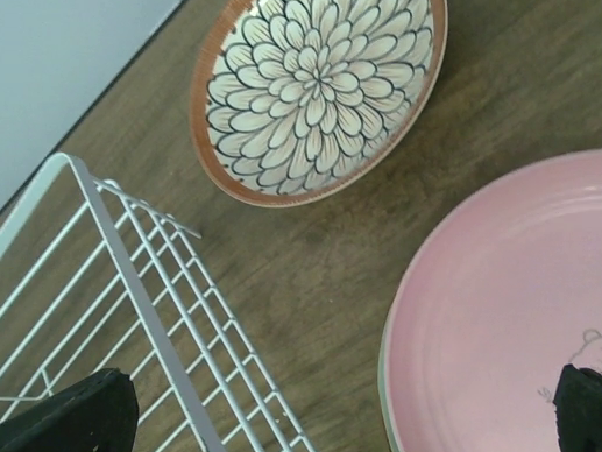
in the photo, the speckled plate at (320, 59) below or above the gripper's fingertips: above
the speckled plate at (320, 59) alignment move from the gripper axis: left by 18 millimetres, then up by 44 millimetres
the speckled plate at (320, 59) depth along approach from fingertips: 289 millimetres
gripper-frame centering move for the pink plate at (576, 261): right by 111 millimetres, then down by 32 millimetres
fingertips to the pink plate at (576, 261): 165 millimetres
